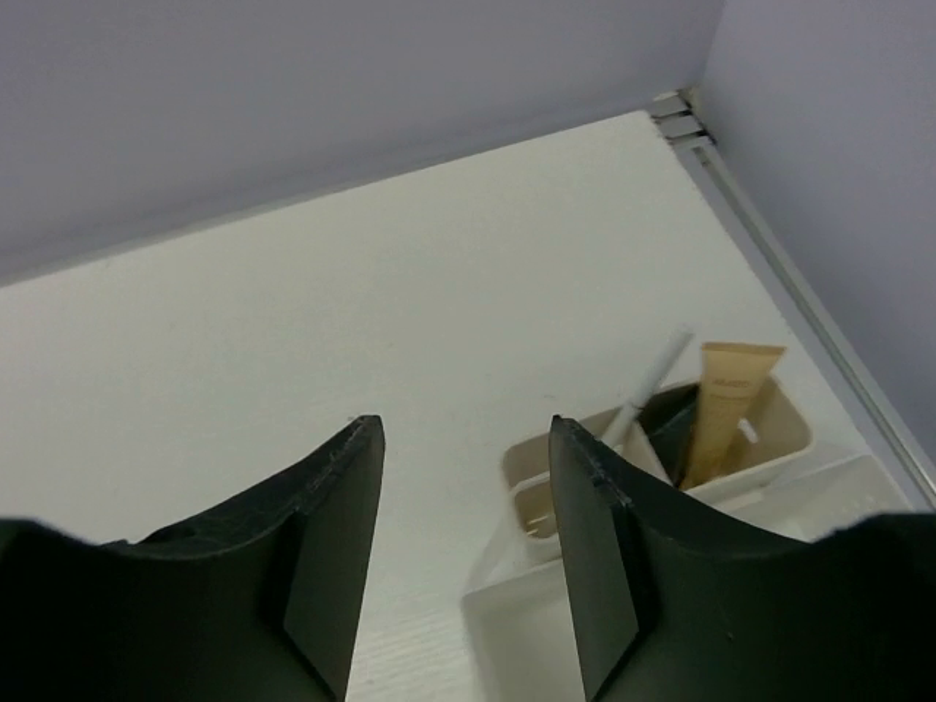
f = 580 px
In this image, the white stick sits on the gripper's right.
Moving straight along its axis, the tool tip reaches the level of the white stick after 2 inches.
